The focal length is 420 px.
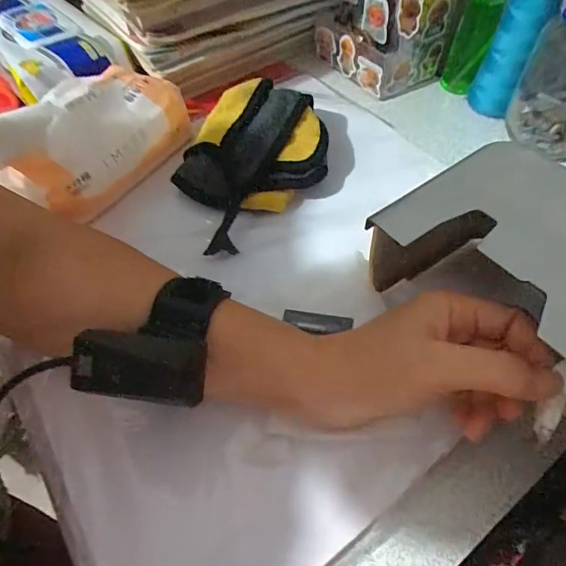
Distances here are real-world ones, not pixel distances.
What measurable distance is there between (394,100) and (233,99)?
0.184 metres

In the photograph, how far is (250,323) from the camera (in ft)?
0.802

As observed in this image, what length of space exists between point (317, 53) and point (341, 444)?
42.8 cm

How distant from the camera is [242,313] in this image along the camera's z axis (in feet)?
0.818

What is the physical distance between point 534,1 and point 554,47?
0.045 meters

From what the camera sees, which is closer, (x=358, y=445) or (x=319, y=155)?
(x=358, y=445)

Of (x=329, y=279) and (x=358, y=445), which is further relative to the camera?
(x=329, y=279)

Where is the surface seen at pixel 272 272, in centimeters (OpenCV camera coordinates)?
(-0.8, -0.8, 32.4)

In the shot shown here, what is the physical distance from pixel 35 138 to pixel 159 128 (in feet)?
0.313

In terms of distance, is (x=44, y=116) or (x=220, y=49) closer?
(x=44, y=116)

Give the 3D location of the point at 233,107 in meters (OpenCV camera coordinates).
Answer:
(-0.043, -0.153, 0.367)

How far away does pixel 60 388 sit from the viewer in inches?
10.38

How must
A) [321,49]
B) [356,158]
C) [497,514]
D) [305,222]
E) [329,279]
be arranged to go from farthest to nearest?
[321,49], [356,158], [305,222], [329,279], [497,514]

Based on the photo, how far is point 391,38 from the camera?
43.8cm

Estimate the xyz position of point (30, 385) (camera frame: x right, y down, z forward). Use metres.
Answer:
(-0.156, 0.064, 0.261)

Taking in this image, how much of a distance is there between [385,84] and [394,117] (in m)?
0.038

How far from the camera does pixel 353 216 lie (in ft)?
1.183

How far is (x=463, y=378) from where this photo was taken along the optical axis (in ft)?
0.672

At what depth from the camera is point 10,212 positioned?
0.268 meters

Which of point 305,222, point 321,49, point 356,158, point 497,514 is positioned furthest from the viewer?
point 321,49

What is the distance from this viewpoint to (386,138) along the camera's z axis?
0.412 metres

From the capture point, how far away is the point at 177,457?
25.7cm

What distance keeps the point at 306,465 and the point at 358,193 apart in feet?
0.762
